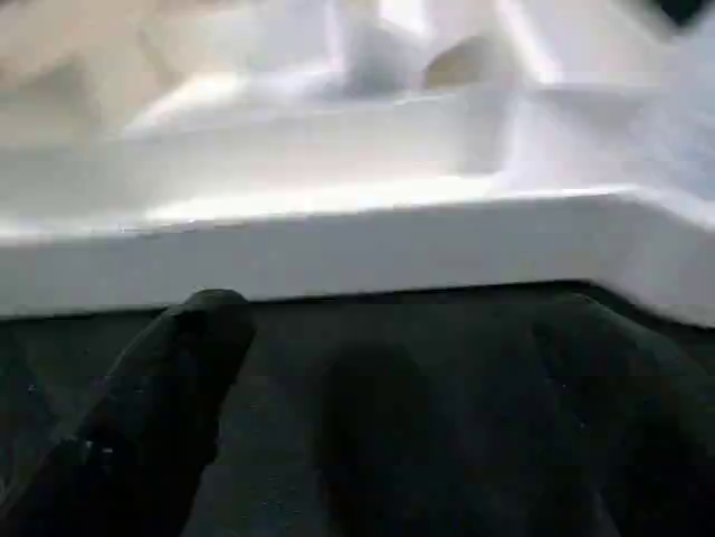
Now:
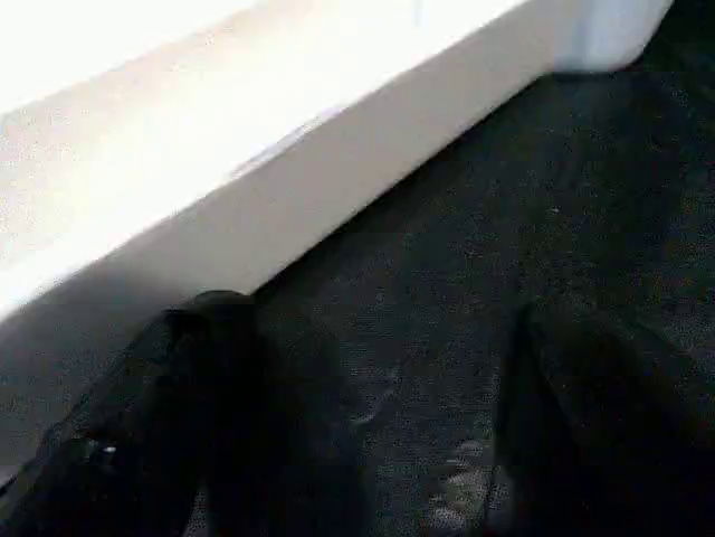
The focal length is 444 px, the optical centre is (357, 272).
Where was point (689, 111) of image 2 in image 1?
out of view
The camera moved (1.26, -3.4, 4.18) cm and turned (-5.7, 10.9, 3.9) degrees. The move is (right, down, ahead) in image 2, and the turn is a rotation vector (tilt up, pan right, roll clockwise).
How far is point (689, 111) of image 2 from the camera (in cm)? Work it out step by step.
Match in image 1: out of view, so can't triangulate
Depth by eye ~ 16.6 cm
